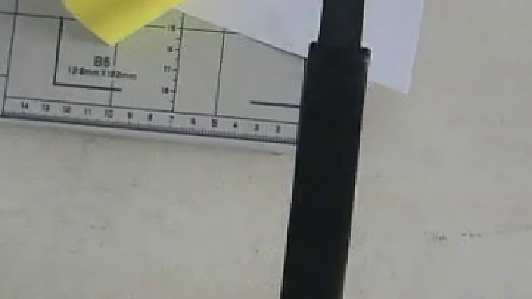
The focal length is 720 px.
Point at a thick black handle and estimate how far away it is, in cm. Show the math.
Location: (336, 71)
Opposite edges: (291, 211), (351, 218)
Span in pixels = sqrt((351 - 291)^2 + (218 - 211)^2) = 60 px
Actual span: about 1.7 cm
Depth = focal length * actual span / span in pixels = 720 * 1.7 / 60 = 20.4 cm
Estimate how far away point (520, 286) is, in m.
0.361
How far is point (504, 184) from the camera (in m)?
0.364
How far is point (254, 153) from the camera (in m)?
0.374
